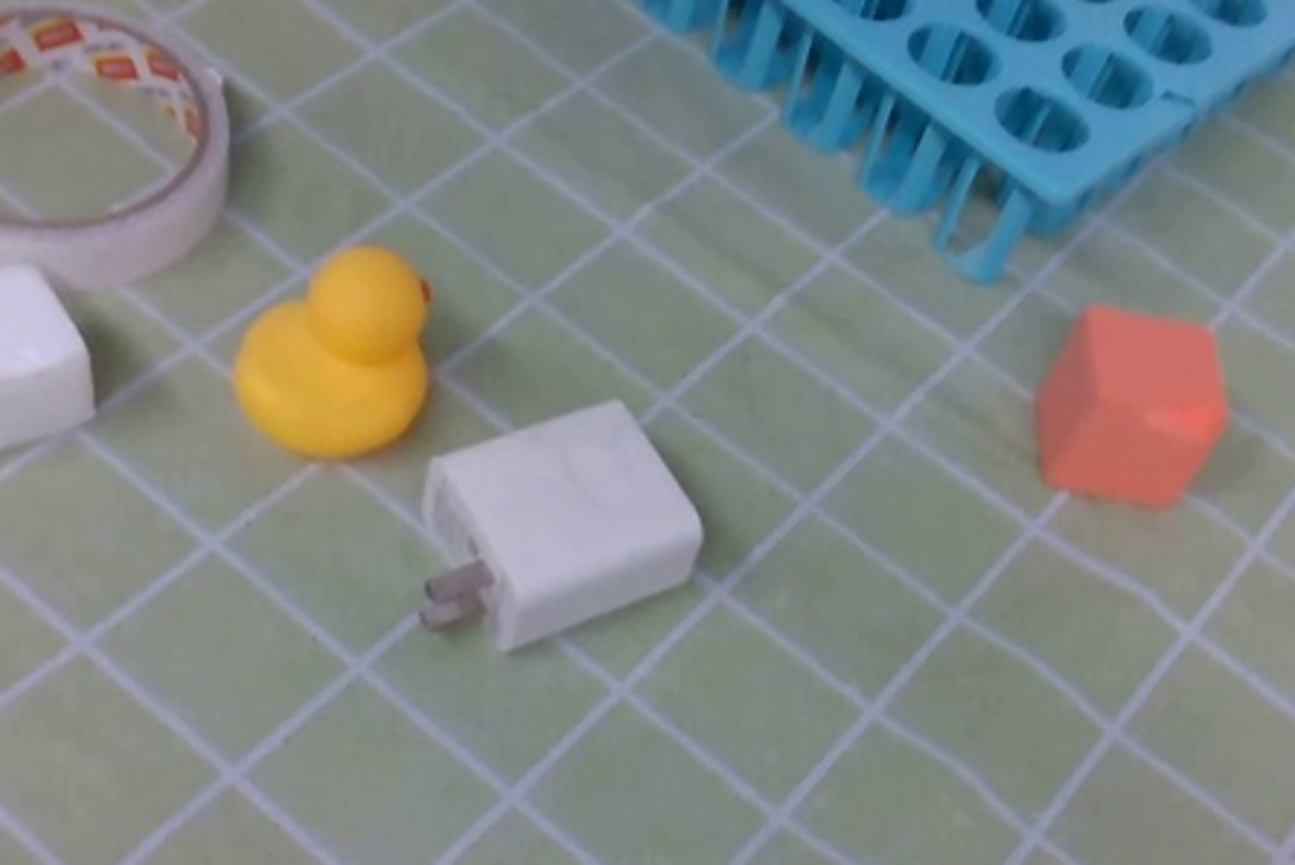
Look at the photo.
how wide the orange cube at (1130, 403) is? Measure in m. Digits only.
0.050
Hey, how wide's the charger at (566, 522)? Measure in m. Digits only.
0.057
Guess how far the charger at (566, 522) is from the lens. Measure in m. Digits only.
0.415
